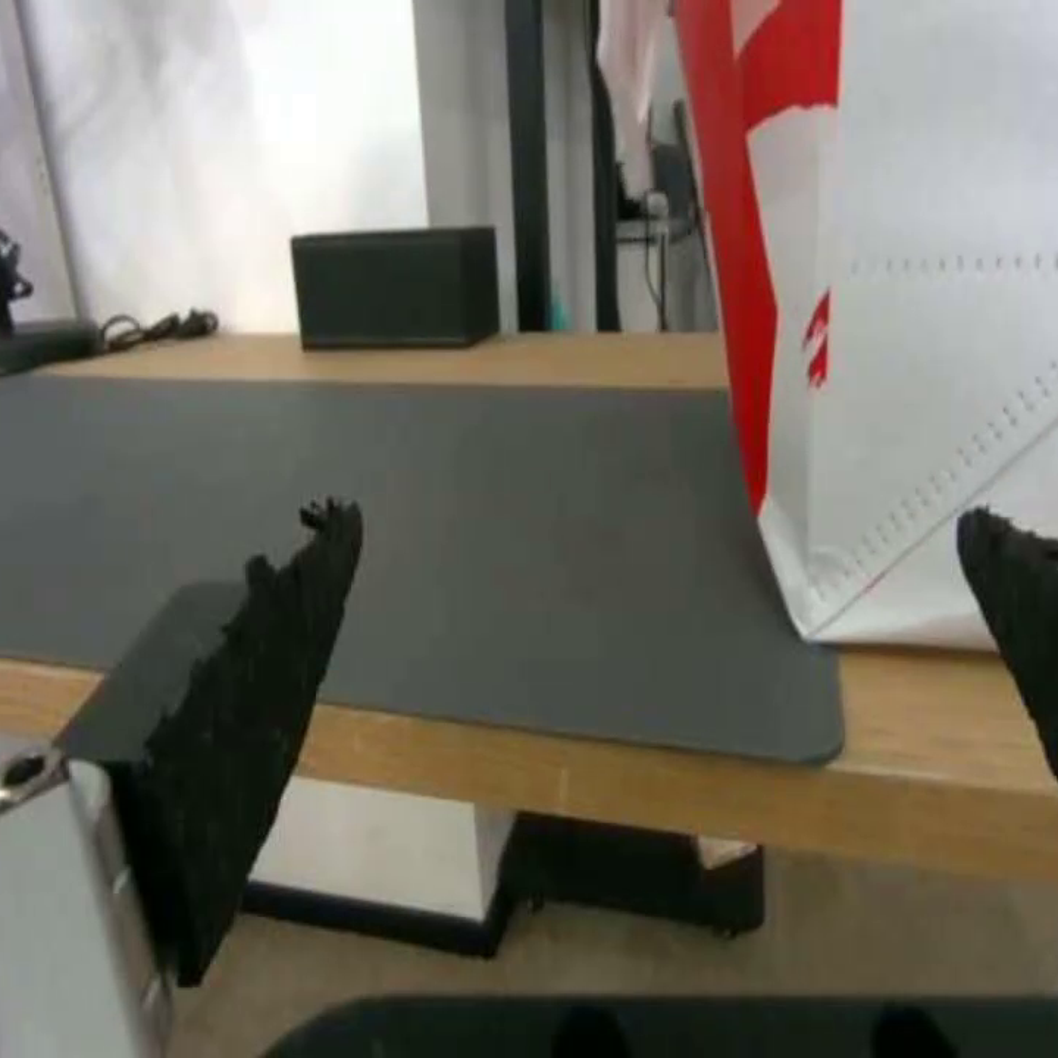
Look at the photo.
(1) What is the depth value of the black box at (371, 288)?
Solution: 0.782 m.
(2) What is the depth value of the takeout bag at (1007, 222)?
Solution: 0.207 m.
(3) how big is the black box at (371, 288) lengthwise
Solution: 0.223 m.
